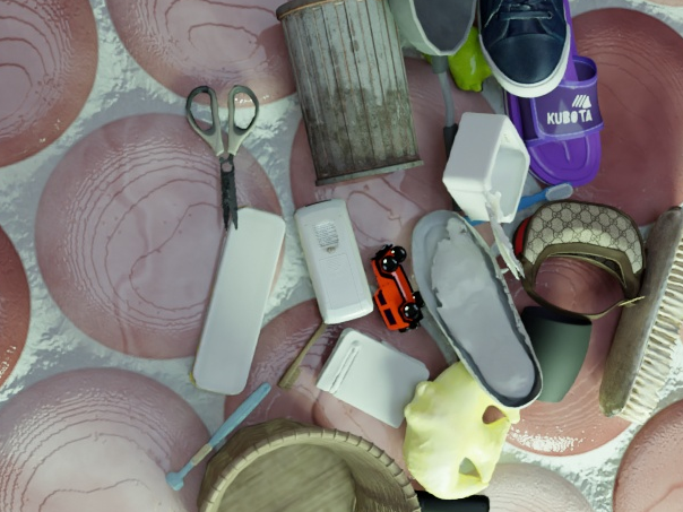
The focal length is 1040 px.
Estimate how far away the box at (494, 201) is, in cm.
115.9
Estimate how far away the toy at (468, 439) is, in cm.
120.7
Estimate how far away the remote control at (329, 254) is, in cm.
116.9
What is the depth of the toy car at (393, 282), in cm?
118.5
